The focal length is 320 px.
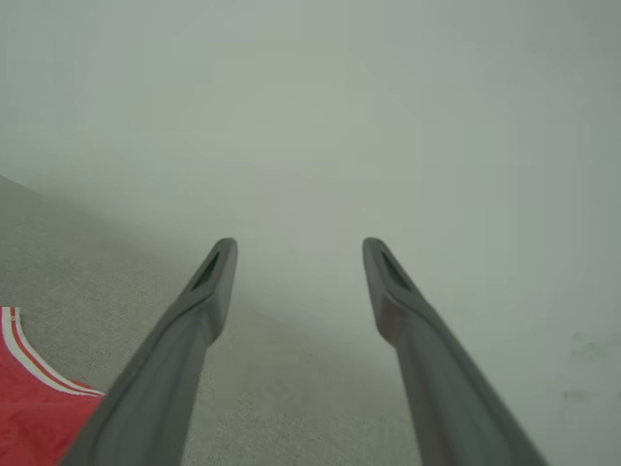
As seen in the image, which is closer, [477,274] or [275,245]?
[477,274]

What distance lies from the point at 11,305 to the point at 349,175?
44.9 centimetres

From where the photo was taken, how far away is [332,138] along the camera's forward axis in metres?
0.49

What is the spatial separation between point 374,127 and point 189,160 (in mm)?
340

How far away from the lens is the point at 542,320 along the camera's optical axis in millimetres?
481

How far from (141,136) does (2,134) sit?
460mm

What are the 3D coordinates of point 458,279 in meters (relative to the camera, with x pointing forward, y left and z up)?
(0.500, -0.231, -0.073)

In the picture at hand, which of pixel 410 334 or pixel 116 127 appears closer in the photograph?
pixel 410 334

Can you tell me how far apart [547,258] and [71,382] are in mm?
585

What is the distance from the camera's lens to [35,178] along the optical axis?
722 millimetres

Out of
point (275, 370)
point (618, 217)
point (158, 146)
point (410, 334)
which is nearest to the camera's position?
point (410, 334)

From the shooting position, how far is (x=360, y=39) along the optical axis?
1.461 feet

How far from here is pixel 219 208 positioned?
0.59m

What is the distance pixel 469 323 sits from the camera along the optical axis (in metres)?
0.51

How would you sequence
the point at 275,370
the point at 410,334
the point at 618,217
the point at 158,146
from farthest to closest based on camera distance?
the point at 158,146
the point at 618,217
the point at 275,370
the point at 410,334

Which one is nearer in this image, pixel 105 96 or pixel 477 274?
pixel 477 274

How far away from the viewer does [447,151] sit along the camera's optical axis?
454 millimetres

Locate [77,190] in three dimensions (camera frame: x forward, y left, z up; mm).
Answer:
(688, 534, 98)

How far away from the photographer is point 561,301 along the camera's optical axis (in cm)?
46.6

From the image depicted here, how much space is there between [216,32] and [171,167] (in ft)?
0.82

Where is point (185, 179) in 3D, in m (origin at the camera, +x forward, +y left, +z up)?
(0.592, 0.240, 0.103)

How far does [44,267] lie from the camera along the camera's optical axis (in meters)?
0.36

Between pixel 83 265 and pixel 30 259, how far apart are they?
5.7cm
